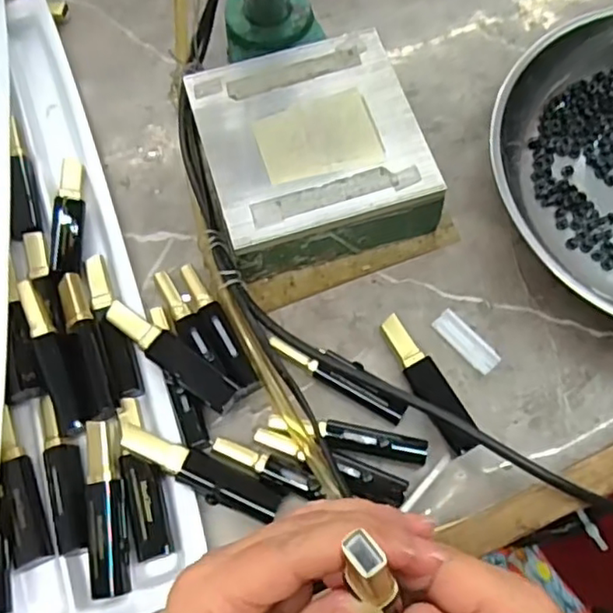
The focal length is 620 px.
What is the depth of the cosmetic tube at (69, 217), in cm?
37.9
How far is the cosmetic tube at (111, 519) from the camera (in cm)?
30.8
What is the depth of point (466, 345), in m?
0.354
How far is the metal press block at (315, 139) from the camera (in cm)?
37.6
